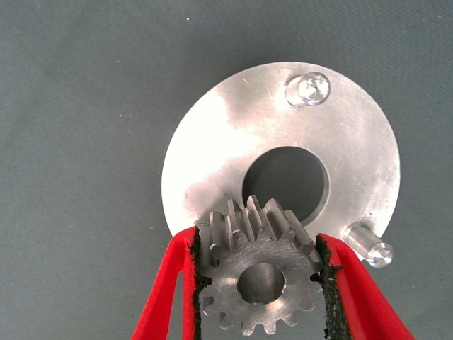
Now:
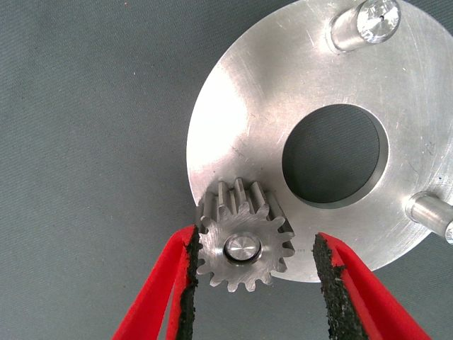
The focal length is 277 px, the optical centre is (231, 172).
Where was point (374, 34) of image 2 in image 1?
[311, 99]
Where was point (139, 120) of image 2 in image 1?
[123, 153]
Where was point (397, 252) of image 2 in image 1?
hidden
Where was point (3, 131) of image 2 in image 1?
[2, 157]
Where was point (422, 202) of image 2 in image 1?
[355, 231]
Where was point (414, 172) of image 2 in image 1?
[350, 206]
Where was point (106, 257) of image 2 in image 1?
[83, 272]
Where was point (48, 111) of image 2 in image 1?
[44, 142]
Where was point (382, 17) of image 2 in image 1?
[316, 87]
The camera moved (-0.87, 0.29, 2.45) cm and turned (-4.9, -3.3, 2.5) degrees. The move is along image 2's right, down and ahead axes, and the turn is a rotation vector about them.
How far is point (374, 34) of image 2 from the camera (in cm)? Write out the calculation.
Same point in image 1: (311, 99)
Lens distortion: small
Corrected for the turn = (311, 99) rotated by (4.9, 3.3, -2.5) degrees = (327, 67)
Shift in x = 327 - 374 = -47 px
Pixels from centre = 327 - 231 = 96 px
Depth = (focal length * move right - pixels from centre * move ahead) / shift = (277 * (-0.87) - 96 * 2.45) / (-47) = (-240.99 - 235.2) / (-47) = -476.19 / (-47) = 10.1 cm
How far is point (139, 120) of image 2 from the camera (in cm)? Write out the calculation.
Same point in image 1: (123, 153)
Lens distortion: small
Corrected for the turn = (123, 153) rotated by (4.9, 3.3, -2.5) degrees = (139, 134)
Shift in y = 134 - 120 = 14 px
Pixels from centre = 134 - 172 = -38 px
Depth = (focal length * move down - pixels from centre * move ahead) / shift = (277 * 0.29 - (-38) * 2.45) / 14 = (80.33 - (-93.1)) / 14 = 173.43 / 14 = 12.4 cm
